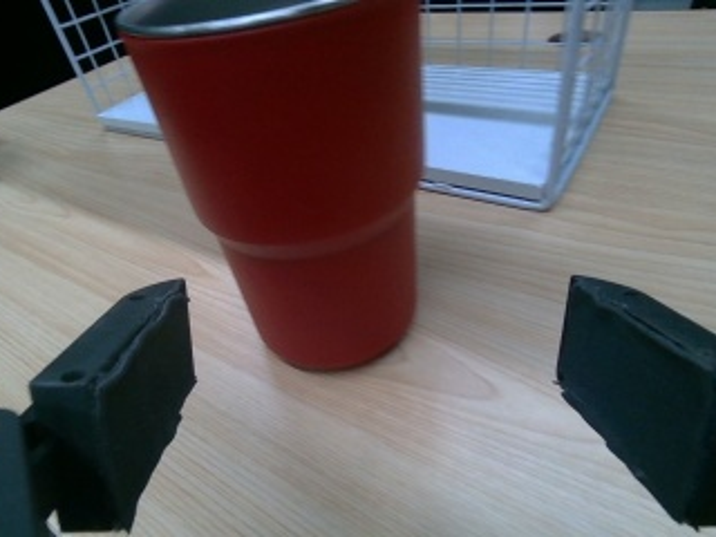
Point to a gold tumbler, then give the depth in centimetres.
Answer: I can't see the gold tumbler here.
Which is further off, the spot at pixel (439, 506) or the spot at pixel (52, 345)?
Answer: The spot at pixel (52, 345)
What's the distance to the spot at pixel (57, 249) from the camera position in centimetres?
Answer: About 28.5 cm
